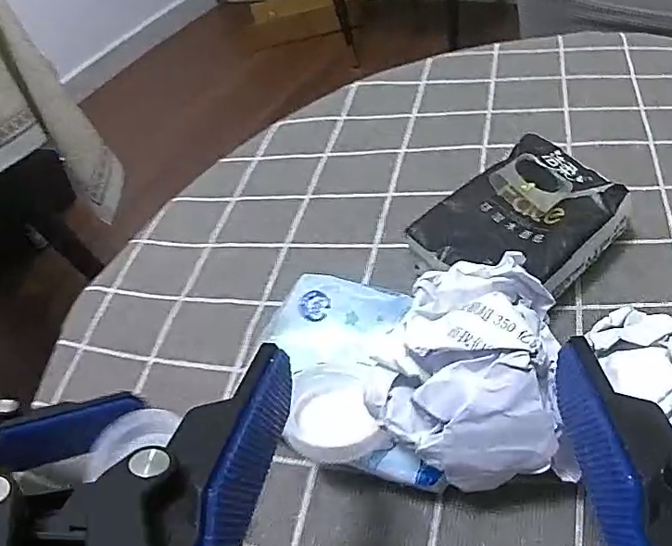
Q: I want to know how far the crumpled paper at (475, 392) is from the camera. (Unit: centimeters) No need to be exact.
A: Maybe 13 centimeters.
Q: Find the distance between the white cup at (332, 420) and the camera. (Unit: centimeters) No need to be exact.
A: Estimated at 16 centimeters.
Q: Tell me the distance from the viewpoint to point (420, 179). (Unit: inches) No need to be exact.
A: That's 10 inches.
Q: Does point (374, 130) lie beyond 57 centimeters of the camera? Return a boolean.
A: false
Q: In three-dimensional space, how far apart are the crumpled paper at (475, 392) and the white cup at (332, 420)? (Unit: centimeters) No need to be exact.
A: 5 centimeters
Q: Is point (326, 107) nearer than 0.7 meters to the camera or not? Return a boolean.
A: true
